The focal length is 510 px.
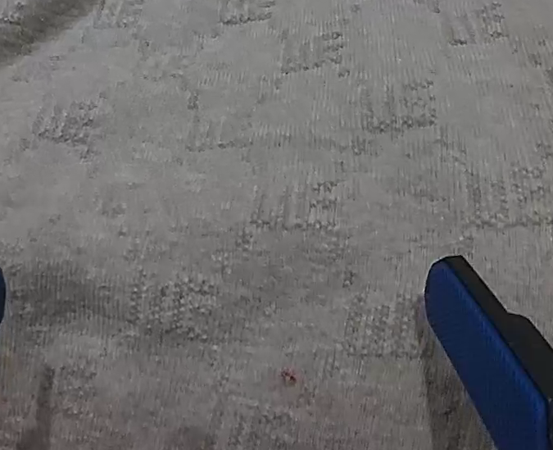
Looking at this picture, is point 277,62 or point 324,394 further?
point 277,62

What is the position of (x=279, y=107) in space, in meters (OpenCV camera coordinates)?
(0.001, -0.032, 0.135)

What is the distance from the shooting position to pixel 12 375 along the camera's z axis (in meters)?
0.112

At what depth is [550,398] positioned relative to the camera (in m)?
0.065

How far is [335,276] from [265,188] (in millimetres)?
28

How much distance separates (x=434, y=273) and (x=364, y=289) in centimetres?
1.7

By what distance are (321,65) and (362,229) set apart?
0.171 ft

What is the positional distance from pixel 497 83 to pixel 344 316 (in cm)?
7.3

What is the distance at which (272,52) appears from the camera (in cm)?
14.4

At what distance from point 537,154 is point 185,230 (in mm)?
88

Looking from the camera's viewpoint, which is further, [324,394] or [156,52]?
[156,52]

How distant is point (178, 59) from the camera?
0.148 meters

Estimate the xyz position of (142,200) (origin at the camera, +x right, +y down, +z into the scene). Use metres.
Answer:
(-0.035, -0.006, 0.129)

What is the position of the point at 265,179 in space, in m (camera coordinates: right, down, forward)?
(-0.003, -0.011, 0.126)

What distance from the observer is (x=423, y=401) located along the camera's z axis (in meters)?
0.098

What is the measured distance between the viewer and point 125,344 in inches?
4.50

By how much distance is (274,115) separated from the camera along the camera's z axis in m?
0.135

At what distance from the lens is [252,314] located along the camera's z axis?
11.3cm

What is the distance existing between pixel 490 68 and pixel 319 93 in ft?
0.160

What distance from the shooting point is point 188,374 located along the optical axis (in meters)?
0.110
